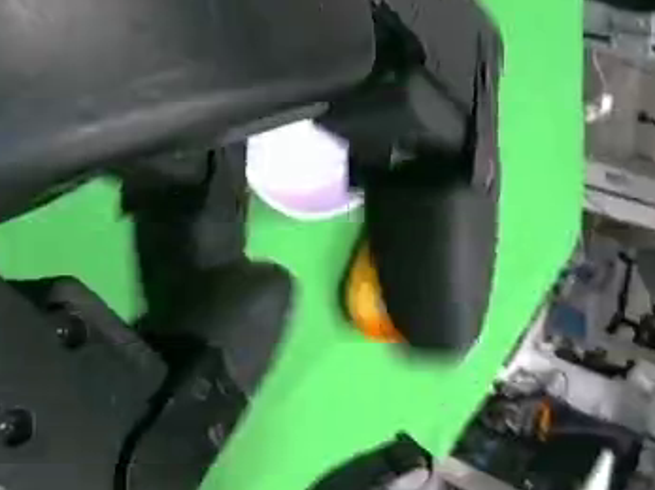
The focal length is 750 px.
Query: Which is farther away in this picture, the spot at pixel x=504, y=112 or the spot at pixel x=340, y=274?
Result: The spot at pixel x=504, y=112
Query: Which is farther away in this picture, the spot at pixel x=95, y=276 or the spot at pixel x=453, y=404?
Result: The spot at pixel x=453, y=404
Query: Which is farther away in this picture, the spot at pixel x=616, y=289 or the spot at pixel x=563, y=117?
Result: The spot at pixel x=616, y=289
